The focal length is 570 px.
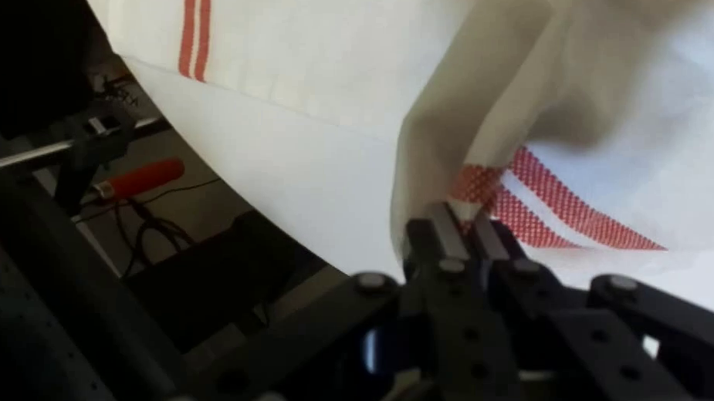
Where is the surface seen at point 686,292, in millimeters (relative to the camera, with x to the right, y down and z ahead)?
(157, 44, 275)

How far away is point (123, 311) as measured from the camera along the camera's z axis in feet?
1.15

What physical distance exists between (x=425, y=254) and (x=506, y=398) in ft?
0.21

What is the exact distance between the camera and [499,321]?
10.3 centimetres

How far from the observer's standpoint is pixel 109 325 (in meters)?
0.35

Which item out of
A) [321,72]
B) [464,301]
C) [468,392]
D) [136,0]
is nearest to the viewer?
[468,392]

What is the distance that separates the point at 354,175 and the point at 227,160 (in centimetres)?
10.7

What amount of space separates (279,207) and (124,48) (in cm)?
17.5

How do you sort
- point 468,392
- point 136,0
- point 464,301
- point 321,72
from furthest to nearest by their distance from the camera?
point 136,0 > point 321,72 > point 464,301 > point 468,392

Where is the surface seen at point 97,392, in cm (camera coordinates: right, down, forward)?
(-16.4, 12.2, 35.9)

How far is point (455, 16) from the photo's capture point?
11.31 inches

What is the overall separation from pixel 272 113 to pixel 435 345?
291 millimetres

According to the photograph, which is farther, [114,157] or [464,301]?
[114,157]

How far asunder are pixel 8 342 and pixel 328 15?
0.33m

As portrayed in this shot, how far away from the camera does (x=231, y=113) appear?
15.27 inches

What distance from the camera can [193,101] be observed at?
0.41 meters

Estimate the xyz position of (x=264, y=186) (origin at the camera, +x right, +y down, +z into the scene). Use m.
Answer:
(-0.064, -0.010, 0.392)

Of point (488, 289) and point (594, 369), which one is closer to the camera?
point (594, 369)

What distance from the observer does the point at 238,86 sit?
37.5 cm

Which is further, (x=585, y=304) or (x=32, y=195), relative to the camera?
(x=32, y=195)

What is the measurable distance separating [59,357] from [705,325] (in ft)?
1.25

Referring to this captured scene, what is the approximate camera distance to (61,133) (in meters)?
0.39

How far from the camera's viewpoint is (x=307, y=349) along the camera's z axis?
101 mm
